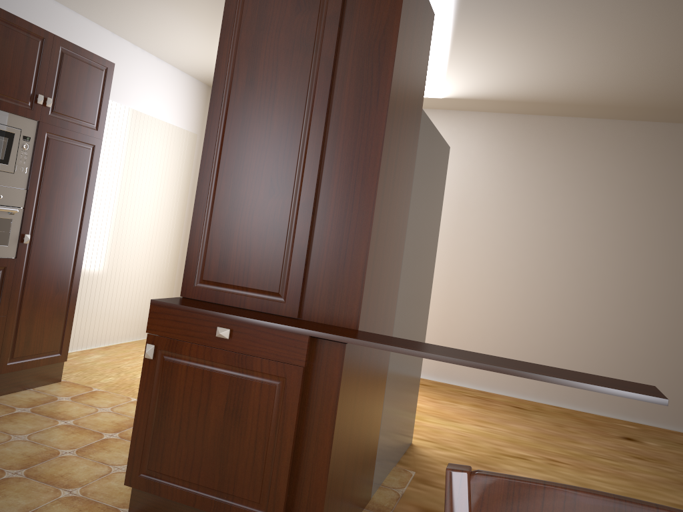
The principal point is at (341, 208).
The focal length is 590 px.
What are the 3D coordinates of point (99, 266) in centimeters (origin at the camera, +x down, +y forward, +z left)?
(45, 466, 191)

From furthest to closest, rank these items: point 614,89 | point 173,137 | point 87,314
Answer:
1. point 173,137
2. point 87,314
3. point 614,89

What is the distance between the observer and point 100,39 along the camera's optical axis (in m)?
4.40

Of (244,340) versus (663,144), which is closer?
(244,340)

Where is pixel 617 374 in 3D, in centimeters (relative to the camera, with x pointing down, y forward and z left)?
(135, 481, -226)

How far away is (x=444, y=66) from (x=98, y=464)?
3.24m

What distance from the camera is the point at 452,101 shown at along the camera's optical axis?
203 inches

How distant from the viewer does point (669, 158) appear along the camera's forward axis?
4.85m

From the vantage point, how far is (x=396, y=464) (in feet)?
10.0

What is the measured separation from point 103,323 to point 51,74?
88.9 inches

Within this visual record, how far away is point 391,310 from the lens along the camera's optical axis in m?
2.54

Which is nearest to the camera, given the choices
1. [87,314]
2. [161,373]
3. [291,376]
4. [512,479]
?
[512,479]

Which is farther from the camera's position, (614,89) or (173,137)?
(173,137)

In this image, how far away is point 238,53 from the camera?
2.32 meters

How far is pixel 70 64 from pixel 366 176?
2.22m

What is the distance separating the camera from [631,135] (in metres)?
4.95

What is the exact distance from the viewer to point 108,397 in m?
3.49

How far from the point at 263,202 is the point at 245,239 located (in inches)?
6.2

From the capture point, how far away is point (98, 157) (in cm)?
371

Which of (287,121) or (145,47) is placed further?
(145,47)

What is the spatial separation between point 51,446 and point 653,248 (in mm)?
4488

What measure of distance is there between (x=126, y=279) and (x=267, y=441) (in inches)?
135

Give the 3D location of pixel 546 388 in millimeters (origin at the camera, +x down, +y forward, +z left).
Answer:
(1514, 4971, -1729)
